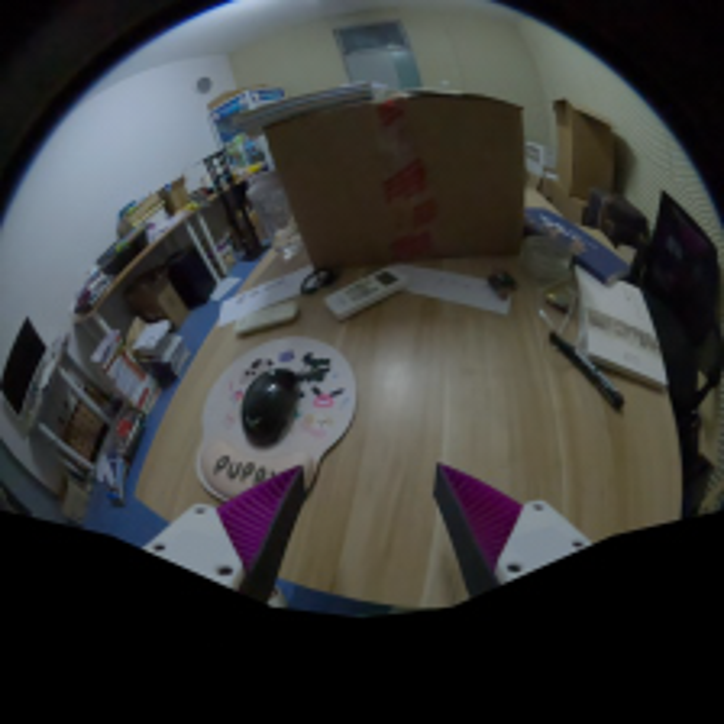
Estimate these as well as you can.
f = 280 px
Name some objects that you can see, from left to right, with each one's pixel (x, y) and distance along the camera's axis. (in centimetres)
1. white paper sheet: [150, 334], 142.3 cm
2. cardboard box: [153, 298], 170.0 cm
3. cardboard box: [176, 198], 177.1 cm
4. white mouse pad: [227, 467], 28.3 cm
5. black computer mouse: [269, 402], 31.4 cm
6. white paper sheet: [282, 289], 53.3 cm
7. white remote control: [379, 286], 44.3 cm
8. cardboard box: [412, 176], 37.2 cm
9. white paper sheet: [463, 289], 42.9 cm
10. cardboard box: [551, 189], 163.8 cm
11. black marker pen: [580, 360], 28.4 cm

